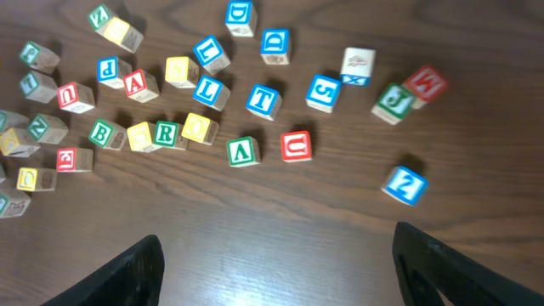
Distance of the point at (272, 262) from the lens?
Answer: 32.2 cm.
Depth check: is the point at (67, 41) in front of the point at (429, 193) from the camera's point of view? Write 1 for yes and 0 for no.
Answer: 0
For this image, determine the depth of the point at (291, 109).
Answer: 33.5 cm.
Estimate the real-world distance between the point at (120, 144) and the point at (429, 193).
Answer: 38.7 cm.
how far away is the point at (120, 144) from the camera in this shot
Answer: 37.4 cm.
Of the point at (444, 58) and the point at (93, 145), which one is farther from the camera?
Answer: The point at (93, 145).
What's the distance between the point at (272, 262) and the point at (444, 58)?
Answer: 30.3 cm.
